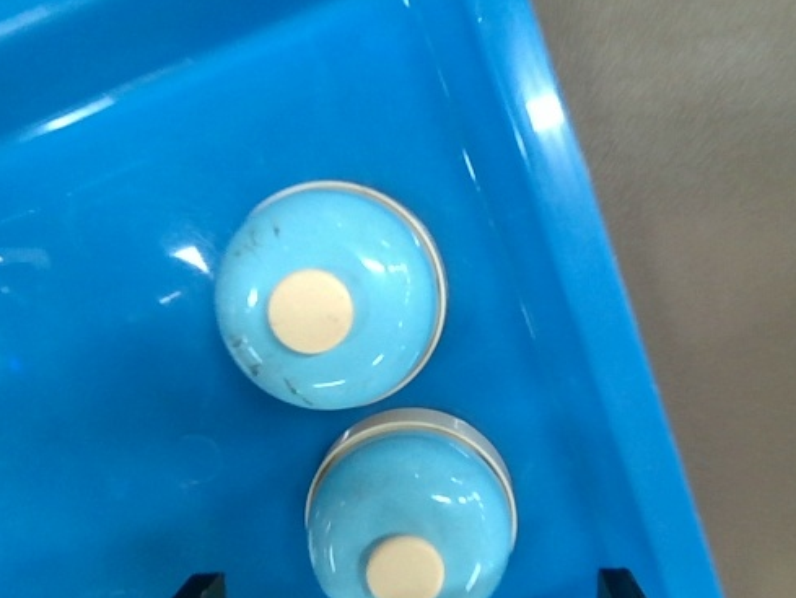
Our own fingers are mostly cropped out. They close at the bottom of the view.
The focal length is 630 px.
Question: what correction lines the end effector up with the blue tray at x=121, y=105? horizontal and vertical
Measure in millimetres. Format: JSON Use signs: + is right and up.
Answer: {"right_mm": -84, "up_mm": 128}

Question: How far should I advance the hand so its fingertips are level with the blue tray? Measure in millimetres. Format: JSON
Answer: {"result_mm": 32}

